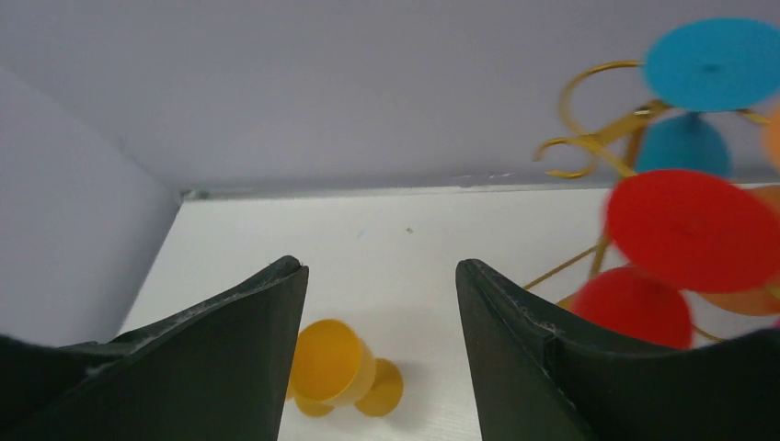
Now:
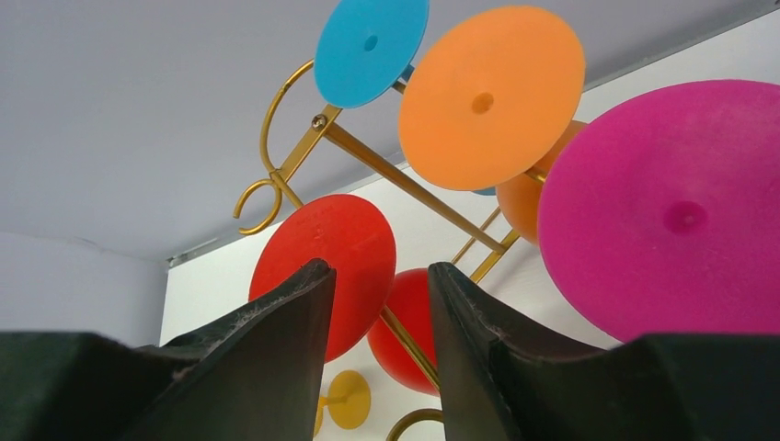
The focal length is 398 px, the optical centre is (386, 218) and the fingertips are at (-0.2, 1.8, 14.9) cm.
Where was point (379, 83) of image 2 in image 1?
[719, 103]
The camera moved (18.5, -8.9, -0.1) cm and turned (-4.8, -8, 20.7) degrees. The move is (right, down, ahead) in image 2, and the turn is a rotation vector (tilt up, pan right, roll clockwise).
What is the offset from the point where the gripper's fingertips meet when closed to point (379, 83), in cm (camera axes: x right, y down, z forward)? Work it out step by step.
Same point in image 1: (719, 103)
Lens distortion: small
Corrected for the turn = (719, 103) rotated by (4.8, 8, -20.7) degrees = (760, -96)
Parallax in x = 760 - 379 = 381 px
Pixels from centre = 760 - 386 = 374 px
Depth = (focal length * move right - pixels from centre * move ahead) / parallax = (398 * 18.5 - 374 * (-0.1)) / 381 = (7363 - (-37.4)) / 381 = 7400.4 / 381 = 19.4 cm
Right of the camera = (x - centre x) * depth / focal length = (379 - 386) * 19.4 / 398 = -0.3 cm
Down from the camera = (y - centre y) * depth / focal length = (83 - 218) * 19.4 / 398 = -6.6 cm
Offset = (right, down, depth) - fingertips = (-0.3, -6.6, 19.4) - (-0.2, 1.8, 14.9) = (-0.1, -8.4, 4.5) cm
Between the fingers? no
